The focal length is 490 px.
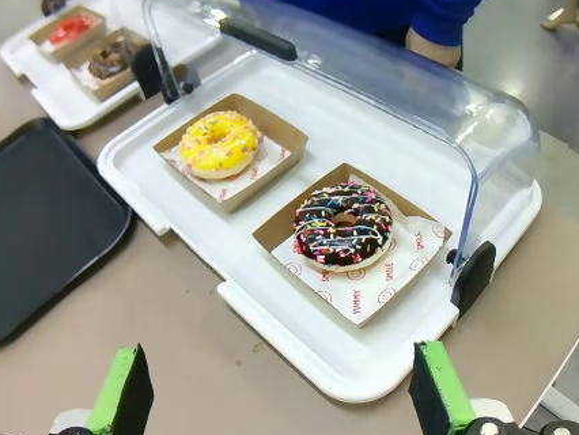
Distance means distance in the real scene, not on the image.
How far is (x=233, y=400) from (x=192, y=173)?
265 mm

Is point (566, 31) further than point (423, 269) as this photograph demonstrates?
Yes

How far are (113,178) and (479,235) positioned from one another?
0.411m

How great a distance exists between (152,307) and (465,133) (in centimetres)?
33.5

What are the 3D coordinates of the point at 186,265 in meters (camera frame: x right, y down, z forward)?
(-0.106, 0.050, 0.500)

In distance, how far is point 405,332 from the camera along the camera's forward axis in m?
0.415

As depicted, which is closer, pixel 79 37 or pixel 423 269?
pixel 423 269

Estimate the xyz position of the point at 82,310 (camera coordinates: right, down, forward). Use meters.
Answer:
(-0.219, 0.099, 0.483)

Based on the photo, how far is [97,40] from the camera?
83.3cm

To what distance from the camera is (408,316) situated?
0.423 m

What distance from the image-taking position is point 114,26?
2.763 feet

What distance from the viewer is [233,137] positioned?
1.806ft

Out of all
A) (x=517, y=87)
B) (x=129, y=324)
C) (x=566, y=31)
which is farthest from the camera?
(x=566, y=31)

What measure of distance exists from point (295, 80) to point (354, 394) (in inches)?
17.55

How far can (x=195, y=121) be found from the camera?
59.4 centimetres

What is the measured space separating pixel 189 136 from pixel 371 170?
0.216 metres

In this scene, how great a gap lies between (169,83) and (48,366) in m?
0.372

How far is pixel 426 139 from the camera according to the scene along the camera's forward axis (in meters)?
0.558

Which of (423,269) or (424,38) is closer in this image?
(423,269)

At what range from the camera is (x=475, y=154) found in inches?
11.93

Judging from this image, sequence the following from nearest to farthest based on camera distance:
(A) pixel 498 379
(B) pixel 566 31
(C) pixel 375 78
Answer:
(C) pixel 375 78 < (A) pixel 498 379 < (B) pixel 566 31

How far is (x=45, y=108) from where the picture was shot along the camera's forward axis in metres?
0.685

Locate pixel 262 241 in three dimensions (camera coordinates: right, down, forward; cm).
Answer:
(-2.6, 2.3, 47.5)
